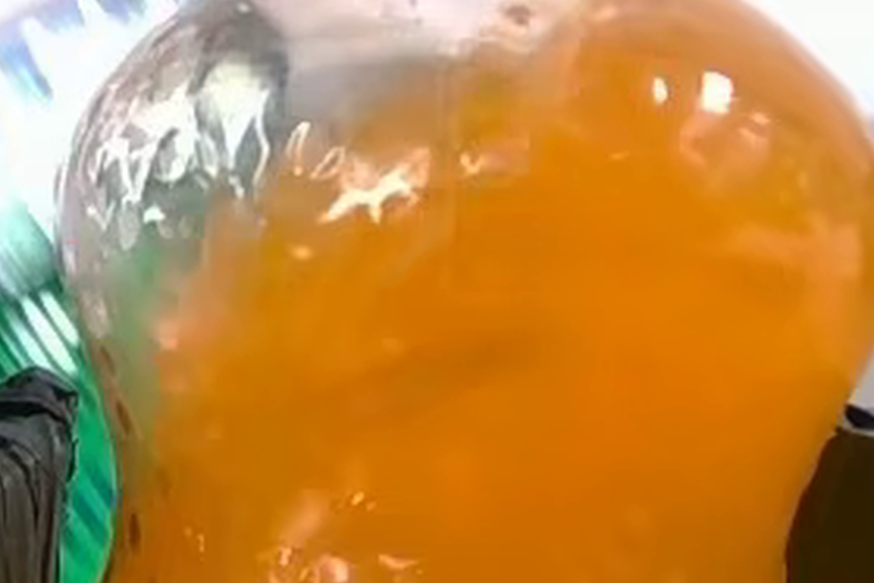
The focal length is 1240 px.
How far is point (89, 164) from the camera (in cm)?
8.2
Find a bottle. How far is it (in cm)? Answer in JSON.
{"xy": [483, 246], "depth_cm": 6.8}
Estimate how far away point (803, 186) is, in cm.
7.2
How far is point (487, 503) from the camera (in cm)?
7.1
